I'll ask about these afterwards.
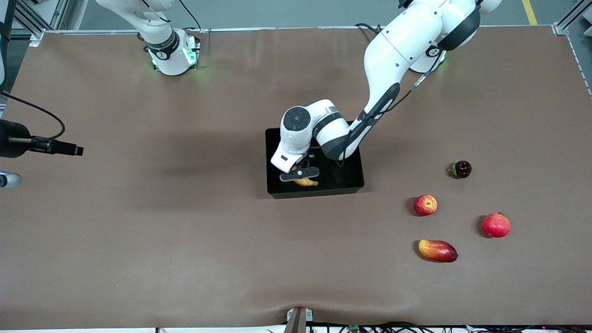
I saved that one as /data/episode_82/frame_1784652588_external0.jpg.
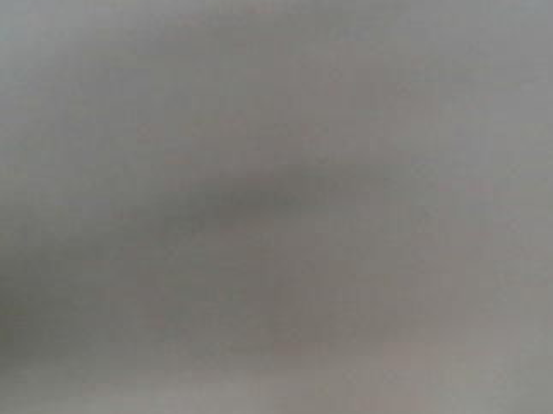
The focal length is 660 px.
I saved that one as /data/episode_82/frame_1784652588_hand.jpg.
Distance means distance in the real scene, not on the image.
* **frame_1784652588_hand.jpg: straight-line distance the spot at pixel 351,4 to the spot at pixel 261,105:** 4 inches
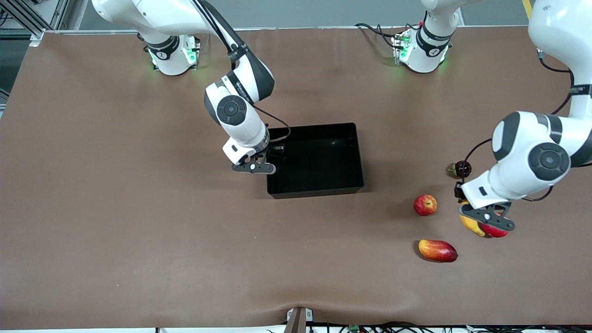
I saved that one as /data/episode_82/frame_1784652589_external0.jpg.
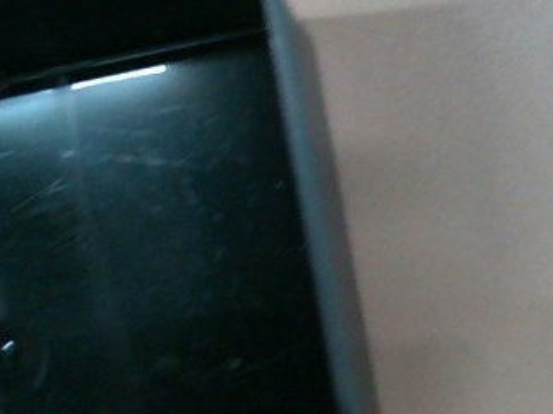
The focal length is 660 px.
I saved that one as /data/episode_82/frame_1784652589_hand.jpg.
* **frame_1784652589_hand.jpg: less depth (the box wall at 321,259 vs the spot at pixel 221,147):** The box wall at 321,259
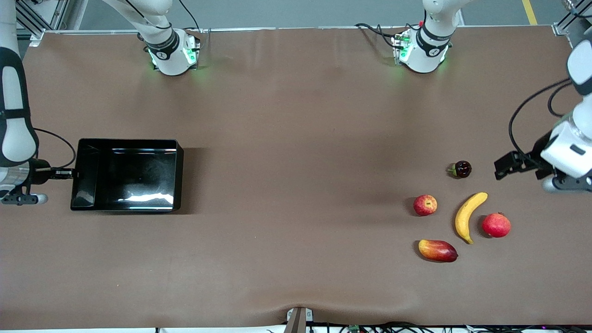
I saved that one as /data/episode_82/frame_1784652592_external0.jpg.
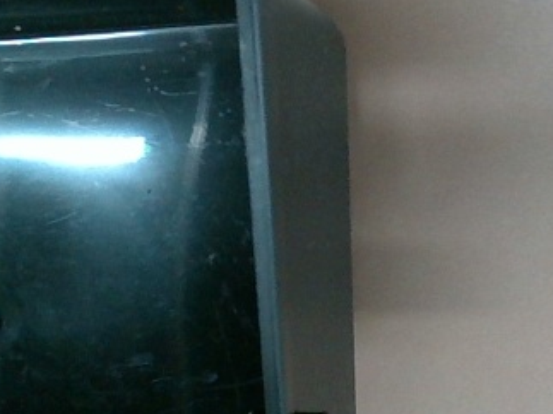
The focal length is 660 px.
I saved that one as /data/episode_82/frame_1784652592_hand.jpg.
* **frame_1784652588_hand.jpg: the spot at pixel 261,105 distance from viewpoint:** 20 inches
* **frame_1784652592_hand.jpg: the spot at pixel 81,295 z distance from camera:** 11 inches
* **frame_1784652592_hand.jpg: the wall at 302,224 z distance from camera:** 6 inches
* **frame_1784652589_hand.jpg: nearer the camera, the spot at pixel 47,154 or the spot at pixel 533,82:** The spot at pixel 533,82
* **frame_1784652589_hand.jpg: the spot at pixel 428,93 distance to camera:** 9 inches
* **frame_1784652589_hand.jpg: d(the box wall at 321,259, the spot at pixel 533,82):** 4 inches
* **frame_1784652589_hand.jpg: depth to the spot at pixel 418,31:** 9 inches
